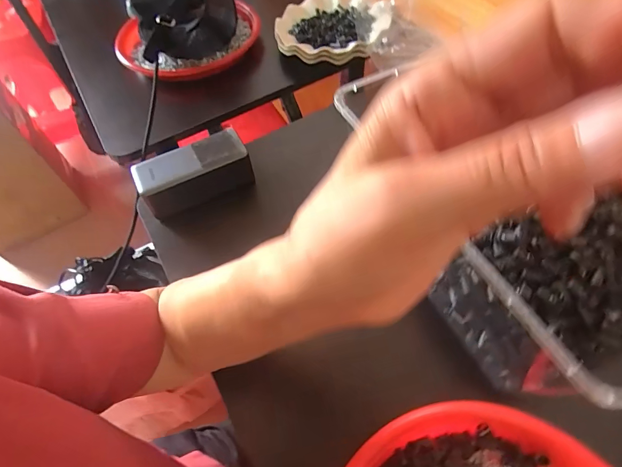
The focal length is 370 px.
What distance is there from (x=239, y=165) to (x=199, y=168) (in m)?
0.046

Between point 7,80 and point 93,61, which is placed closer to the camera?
point 93,61

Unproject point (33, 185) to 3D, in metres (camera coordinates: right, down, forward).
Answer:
(-0.935, -0.161, 1.262)

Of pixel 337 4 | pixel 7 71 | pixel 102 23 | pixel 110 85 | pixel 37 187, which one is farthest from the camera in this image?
pixel 7 71

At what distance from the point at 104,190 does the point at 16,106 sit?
0.432 m

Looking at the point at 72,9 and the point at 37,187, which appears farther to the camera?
the point at 37,187

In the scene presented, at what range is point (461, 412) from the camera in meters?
0.296

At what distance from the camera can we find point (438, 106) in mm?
112

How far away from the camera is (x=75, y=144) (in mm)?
1546

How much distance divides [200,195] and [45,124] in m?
1.636

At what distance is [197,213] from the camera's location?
47.3 cm

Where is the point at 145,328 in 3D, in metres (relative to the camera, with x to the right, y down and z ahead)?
(-0.121, 0.069, 0.273)

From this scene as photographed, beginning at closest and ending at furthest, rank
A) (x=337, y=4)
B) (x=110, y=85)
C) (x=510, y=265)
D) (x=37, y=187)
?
(x=510, y=265) < (x=337, y=4) < (x=110, y=85) < (x=37, y=187)

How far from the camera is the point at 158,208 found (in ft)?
1.431

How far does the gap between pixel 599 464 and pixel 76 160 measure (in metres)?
1.831

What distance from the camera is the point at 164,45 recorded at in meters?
0.592

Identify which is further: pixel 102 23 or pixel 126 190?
pixel 126 190

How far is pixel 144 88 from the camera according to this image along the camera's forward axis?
1019 millimetres

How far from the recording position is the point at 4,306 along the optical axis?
222 mm

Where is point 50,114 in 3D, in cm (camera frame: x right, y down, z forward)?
(-112.5, -51.6, 162.1)

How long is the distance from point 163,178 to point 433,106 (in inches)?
14.97

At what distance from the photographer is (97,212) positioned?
1.614 meters

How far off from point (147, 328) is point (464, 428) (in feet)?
0.853
